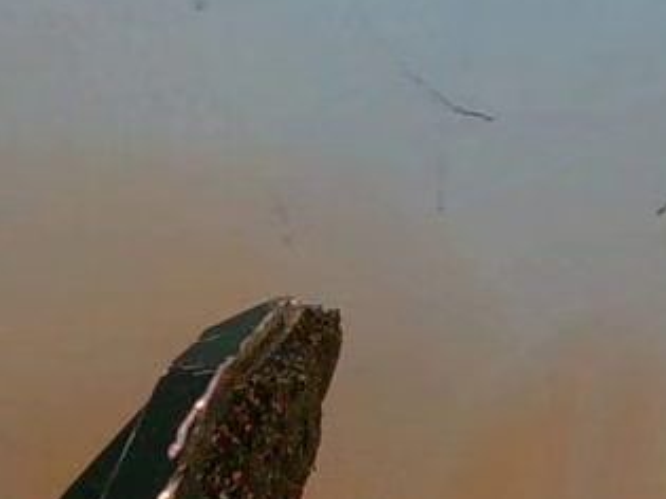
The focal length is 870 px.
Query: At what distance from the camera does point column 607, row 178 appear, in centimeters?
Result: It's about 15.2 centimeters away.
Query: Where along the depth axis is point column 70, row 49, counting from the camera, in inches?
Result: Depth: 5.5 inches.
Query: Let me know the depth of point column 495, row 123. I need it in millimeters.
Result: About 147 millimeters.
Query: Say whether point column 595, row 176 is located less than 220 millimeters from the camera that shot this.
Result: yes
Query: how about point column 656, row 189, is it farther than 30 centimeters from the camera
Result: no
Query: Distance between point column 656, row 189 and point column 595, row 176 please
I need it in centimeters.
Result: My estimate is 1.3 centimeters.
